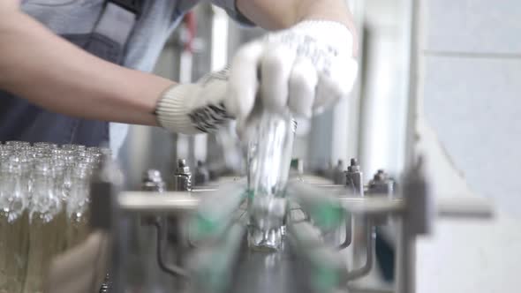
How much farther from the viewer is the clear glass bottle near <268, 179> than the metal rod near <441, 206>, in m?
Answer:
The clear glass bottle near <268, 179> is more remote from the camera than the metal rod near <441, 206> by 0.15 m.
Does the glove cuff near <176, 109> lie beyond 0.56 m of the camera?
Answer:
Yes
Judging from the image, how far is the metal rod near <441, 206> from the metal pipe near <368, 254>, in m?
Answer:
Measured point to point, the metal rod near <441, 206> and the metal pipe near <368, 254> are 0.31 m apart.
Let me know the depth of the point at <23, 44>. Give it in m.
Answer:
The point at <23, 44> appears at a camera distance of 1.29 m.
Based on this photo, what's the distance between the clear glass bottle near <268, 179> and the point at <190, 108>, in m?
Answer:
The estimated distance from the point at <190, 108> to the clear glass bottle near <268, 179> is 0.20 m.
Guess how far the metal pipe near <368, 254> is from the lens. Give it in m.
Answer:
The distance from the camera to the metal pipe near <368, 254> is 1.26 m.
The point at <10, 209>: more than 2 m from the lens or not?
Answer:
No
How far off is the point at <17, 236> from whoever took this picture, in m?
Answer:
The camera sees the point at <17, 236> at a depth of 1.22 m.
